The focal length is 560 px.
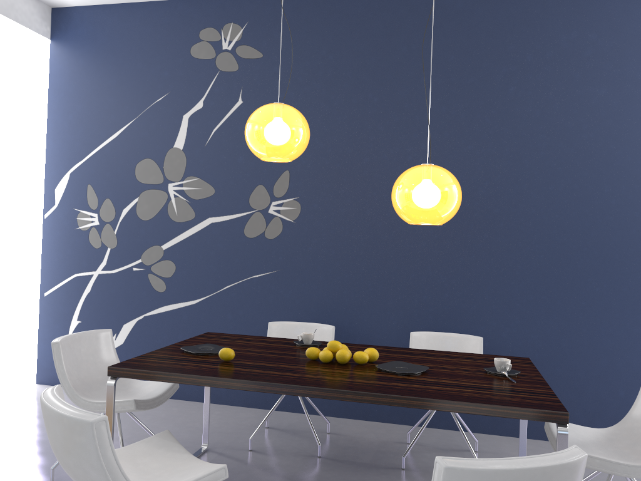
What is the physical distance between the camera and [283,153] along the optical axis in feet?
9.69

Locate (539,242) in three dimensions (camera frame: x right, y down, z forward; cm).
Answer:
(165, 2, 417)

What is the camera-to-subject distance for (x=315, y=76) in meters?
4.58

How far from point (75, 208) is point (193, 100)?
1487mm

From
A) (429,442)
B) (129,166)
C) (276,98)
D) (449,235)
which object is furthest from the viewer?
(129,166)

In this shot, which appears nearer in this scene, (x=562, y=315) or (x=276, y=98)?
(x=562, y=315)

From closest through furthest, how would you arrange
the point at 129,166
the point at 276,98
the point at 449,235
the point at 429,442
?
the point at 429,442 < the point at 449,235 < the point at 276,98 < the point at 129,166

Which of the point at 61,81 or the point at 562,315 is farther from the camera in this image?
the point at 61,81

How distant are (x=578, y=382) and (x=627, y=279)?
84 centimetres

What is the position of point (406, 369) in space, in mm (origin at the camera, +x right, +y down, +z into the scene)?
(436, 652, 2815)

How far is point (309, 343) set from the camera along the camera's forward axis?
3.38 m

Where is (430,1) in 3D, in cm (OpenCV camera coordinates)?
(87, -188, 438)

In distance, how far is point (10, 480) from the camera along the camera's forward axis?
3.14m

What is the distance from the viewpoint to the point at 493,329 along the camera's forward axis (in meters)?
4.24

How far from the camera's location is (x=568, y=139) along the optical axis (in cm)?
414

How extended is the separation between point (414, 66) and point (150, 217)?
102 inches

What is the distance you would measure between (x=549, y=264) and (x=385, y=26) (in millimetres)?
2263

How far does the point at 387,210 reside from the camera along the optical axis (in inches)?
175

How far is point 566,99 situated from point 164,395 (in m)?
3.50

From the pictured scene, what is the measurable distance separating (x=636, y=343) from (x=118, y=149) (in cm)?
449

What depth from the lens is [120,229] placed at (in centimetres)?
498

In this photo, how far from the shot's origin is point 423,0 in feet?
14.4

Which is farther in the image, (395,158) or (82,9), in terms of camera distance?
(82,9)
